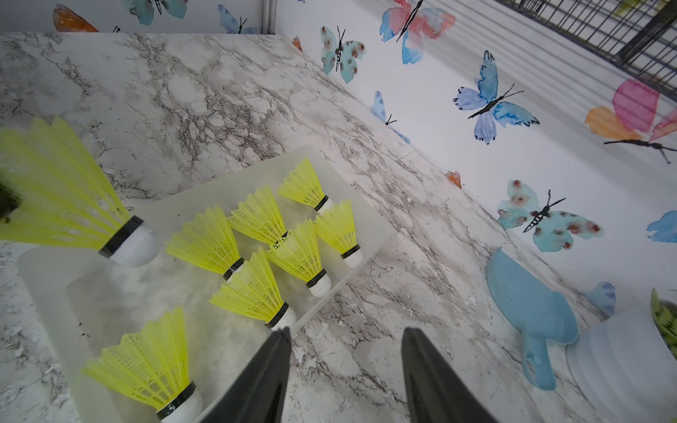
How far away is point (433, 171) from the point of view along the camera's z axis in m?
0.51

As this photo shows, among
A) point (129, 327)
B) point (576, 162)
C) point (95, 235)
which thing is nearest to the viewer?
point (95, 235)

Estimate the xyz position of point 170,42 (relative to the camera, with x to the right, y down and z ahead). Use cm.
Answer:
(-34.2, -31.4, 47.5)

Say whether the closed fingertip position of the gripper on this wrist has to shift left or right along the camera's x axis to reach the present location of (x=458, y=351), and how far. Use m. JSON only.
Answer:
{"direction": "right", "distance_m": 0.145}

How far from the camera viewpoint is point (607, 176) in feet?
1.16

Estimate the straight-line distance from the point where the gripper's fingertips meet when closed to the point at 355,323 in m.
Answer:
0.19

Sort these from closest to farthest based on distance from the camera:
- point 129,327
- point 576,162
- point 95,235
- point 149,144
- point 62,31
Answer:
point 95,235
point 129,327
point 149,144
point 576,162
point 62,31

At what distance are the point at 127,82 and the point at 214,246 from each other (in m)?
0.36

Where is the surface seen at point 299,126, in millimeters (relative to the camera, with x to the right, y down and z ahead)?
(-78, -149, 450)

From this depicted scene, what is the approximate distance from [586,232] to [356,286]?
1.325ft

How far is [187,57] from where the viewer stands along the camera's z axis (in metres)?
0.46

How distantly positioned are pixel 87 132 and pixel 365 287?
0.40 m

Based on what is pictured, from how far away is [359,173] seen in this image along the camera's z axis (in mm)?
426

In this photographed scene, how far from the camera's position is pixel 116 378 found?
15.3 cm

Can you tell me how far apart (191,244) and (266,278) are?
6.6 centimetres

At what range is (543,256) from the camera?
1.469ft

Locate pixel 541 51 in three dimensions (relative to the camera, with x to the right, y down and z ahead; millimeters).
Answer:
(301, -220, 352)

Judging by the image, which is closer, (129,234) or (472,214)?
(129,234)

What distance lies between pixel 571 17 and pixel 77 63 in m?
0.72

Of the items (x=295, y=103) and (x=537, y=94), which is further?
(x=295, y=103)

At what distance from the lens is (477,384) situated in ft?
0.90

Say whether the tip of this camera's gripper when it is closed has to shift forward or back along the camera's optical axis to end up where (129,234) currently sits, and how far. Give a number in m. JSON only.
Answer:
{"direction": "forward", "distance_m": 0.023}

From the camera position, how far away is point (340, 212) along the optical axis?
0.28 meters

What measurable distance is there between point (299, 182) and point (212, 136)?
178 mm

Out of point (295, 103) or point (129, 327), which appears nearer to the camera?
point (129, 327)

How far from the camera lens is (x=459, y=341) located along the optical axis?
29.9 cm

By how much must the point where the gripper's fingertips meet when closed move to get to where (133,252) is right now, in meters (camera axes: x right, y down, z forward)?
(-0.105, -0.031, 0.024)
